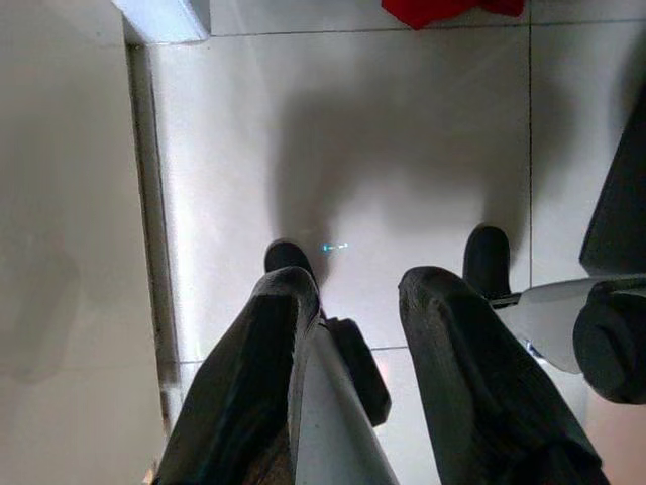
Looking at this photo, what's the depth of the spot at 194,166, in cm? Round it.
Approximately 61 cm

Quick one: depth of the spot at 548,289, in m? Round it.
Approximately 0.42 m

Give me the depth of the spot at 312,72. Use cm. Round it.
Approximately 60 cm

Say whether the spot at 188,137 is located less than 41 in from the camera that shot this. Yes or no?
Yes

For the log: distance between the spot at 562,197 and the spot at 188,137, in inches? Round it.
Approximately 23 in

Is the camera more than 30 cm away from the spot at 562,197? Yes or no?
Yes

